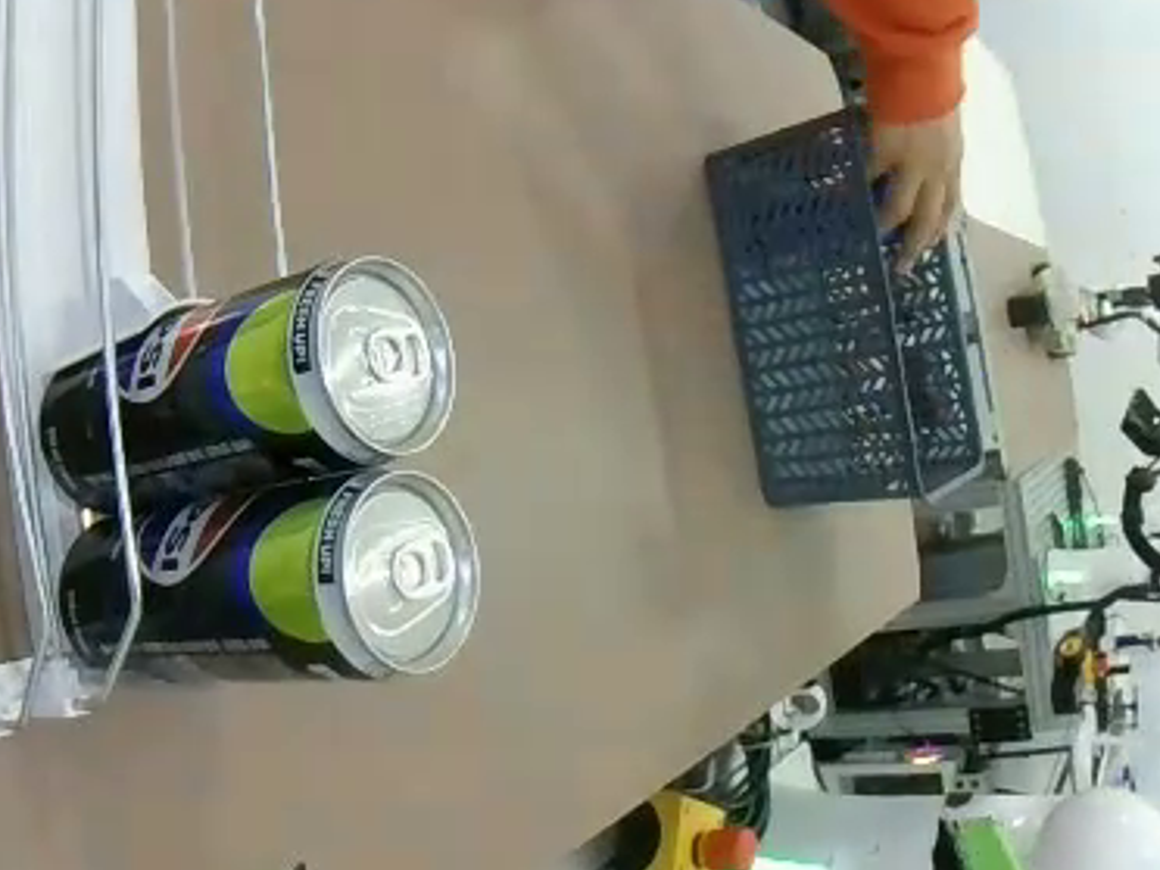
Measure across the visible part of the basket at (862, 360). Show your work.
True span ≈ 27.8 cm
Edge pixels: (818, 118), (884, 496)
Span in the image = √((884 - 818)² + (496 - 118)²) = 384 px
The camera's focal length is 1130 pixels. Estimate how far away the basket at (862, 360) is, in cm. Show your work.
Distance = focal length · true span / span in the image = 1130 · 27.8 / 384 = 81.8 cm
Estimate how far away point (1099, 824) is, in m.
0.84
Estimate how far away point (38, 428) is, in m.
0.35
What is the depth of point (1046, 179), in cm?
378.6
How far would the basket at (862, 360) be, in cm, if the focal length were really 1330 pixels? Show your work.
Distance = focal length · true span / span in the image = 1330 · 27.8 / 384 = 96.3 cm
